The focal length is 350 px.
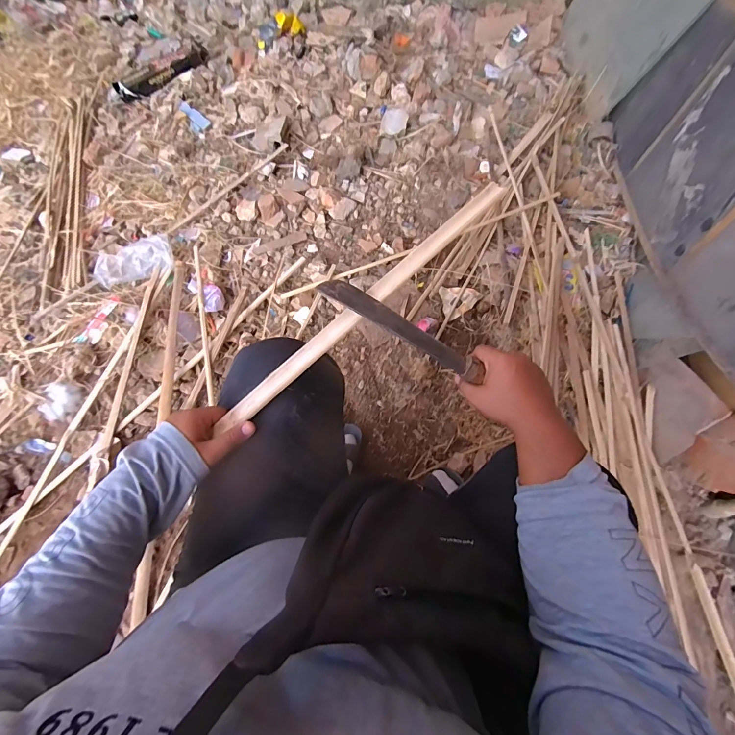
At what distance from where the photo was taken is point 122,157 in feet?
3.972

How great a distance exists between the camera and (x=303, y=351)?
0.451 m

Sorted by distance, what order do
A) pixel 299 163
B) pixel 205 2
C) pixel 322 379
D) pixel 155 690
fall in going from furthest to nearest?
pixel 205 2 > pixel 299 163 > pixel 322 379 > pixel 155 690

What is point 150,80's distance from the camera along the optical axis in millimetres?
1358

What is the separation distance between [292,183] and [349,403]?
763 mm

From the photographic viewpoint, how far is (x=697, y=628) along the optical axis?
636mm

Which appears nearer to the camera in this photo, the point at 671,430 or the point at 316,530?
the point at 316,530

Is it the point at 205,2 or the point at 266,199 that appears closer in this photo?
the point at 266,199

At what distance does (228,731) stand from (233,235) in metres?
1.078

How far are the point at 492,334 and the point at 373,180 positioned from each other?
25.12 inches

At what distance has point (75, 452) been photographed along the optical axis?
82.6 cm

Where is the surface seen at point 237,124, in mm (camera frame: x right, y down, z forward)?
(-475, -890, 1290)

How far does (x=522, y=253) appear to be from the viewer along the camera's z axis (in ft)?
3.147

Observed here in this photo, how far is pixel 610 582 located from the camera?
293mm

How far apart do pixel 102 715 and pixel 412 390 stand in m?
0.738

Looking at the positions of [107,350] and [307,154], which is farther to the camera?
[307,154]

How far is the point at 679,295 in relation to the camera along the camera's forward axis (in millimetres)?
739

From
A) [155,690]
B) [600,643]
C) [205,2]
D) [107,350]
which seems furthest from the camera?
[205,2]

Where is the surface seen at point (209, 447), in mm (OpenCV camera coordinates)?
(-182, 92, 406)

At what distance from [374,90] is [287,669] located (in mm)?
1642

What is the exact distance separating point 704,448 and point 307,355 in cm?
83.0

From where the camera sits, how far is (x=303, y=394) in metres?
0.463

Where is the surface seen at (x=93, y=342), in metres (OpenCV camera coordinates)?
(-0.710, -0.064, 0.912)
